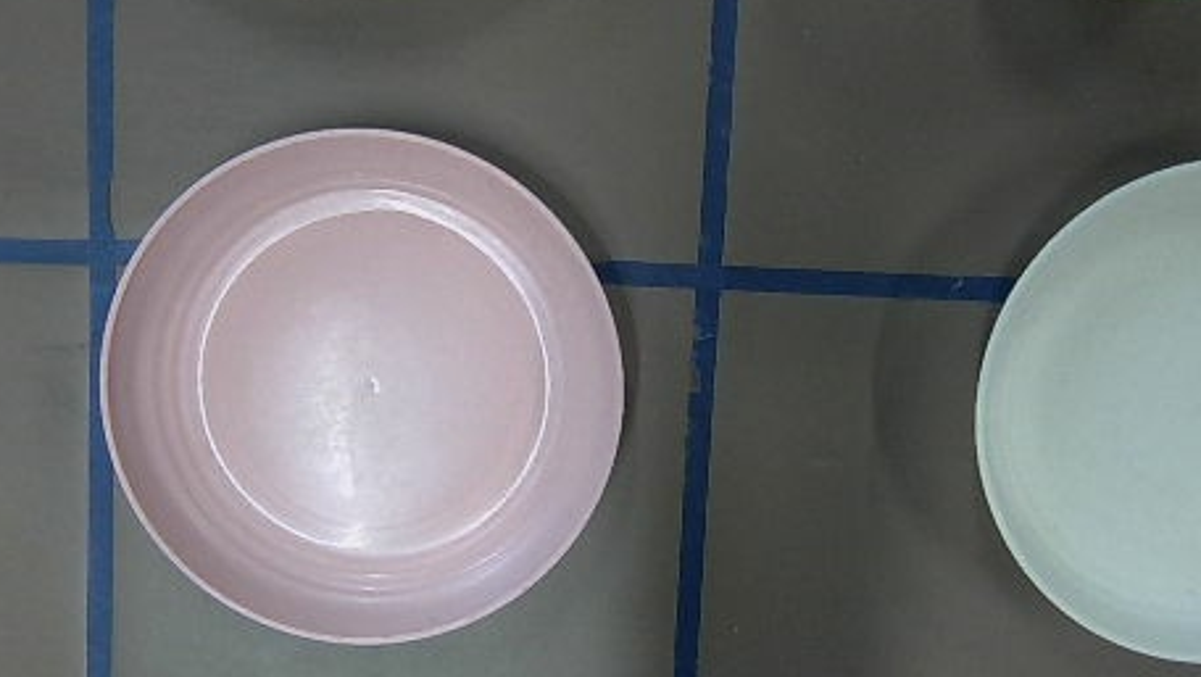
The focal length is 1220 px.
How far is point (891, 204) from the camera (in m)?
0.496
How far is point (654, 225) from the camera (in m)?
0.496
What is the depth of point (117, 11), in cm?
48.1
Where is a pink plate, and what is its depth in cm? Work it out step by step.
Location: (362, 383)
Endpoints: (112, 324), (618, 451)
Apparent size = sqrt((618 - 112)^2 + (451 - 324)^2) = 522 px
Actual size ≈ 20.5 cm
Distance = focal length * actual size / apparent size = 1220 * 20.5 / 522 = 47.9 cm
